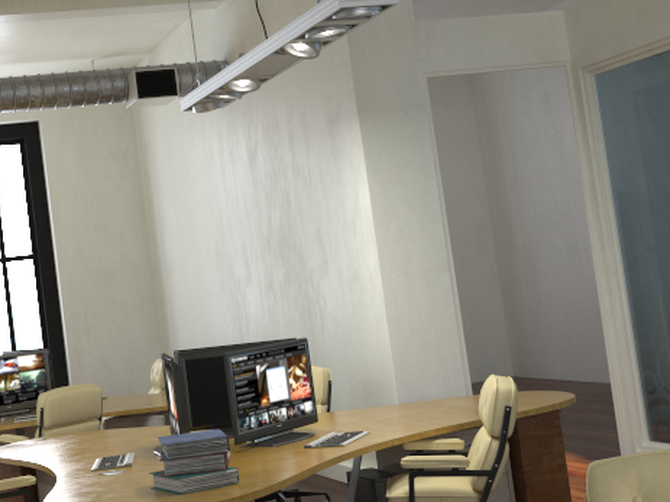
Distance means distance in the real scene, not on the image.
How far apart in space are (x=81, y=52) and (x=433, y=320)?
21.0ft

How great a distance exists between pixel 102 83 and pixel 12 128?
4329 millimetres

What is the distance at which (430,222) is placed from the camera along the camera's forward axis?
9490mm

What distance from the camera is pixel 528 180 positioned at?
54.1 feet

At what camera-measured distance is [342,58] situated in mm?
9481

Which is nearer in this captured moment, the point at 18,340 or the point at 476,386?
the point at 476,386

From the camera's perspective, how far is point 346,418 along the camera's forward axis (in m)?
8.18

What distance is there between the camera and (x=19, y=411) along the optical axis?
11245 millimetres

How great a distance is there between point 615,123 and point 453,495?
4029mm

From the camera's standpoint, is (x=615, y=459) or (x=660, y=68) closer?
(x=615, y=459)

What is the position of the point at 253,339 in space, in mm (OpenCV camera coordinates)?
(-783, 835, 12228)

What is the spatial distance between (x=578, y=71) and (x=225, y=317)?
4723 millimetres

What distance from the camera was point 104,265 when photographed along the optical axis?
15.5 m

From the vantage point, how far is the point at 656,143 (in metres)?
9.31

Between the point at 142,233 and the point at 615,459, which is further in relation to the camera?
the point at 142,233

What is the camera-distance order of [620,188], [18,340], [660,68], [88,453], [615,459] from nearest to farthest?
[615,459]
[88,453]
[660,68]
[620,188]
[18,340]

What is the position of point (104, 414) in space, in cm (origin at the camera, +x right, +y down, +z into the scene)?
(-191, 135, 1052)

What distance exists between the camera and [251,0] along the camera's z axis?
1119 cm

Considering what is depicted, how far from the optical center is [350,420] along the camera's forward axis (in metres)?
8.08

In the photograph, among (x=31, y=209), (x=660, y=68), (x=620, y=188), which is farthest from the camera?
(x=31, y=209)

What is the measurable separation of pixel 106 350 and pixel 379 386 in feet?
21.9

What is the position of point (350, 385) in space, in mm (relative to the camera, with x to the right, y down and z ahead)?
(103, 1037, 10087)

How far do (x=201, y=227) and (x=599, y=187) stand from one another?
16.0 feet
